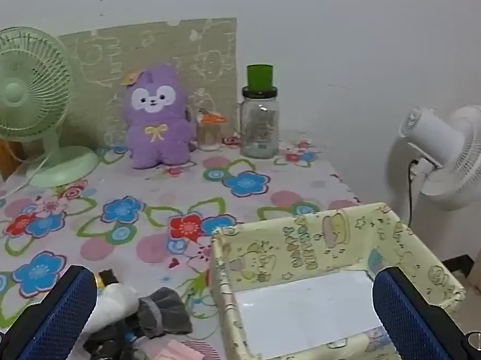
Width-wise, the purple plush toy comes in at 5.0 inches.
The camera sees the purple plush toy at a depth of 25.2 inches.
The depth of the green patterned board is 27.7 inches.
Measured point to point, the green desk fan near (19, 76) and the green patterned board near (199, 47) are 15.4 inches apart.
